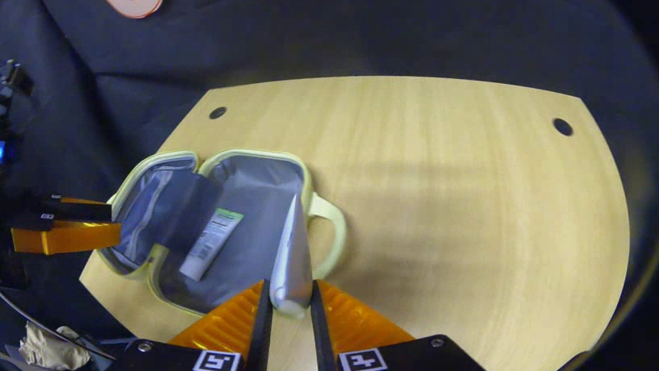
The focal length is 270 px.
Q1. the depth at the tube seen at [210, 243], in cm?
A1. Its depth is about 35.9 centimetres.

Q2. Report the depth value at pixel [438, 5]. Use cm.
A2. It's 31.6 centimetres away.

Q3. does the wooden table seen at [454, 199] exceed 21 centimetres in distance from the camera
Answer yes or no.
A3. yes

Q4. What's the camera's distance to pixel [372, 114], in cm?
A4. Approximately 50.4 centimetres.

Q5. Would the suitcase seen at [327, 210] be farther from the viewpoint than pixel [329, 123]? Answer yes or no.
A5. no

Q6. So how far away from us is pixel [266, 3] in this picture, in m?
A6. Maybe 0.369 metres.

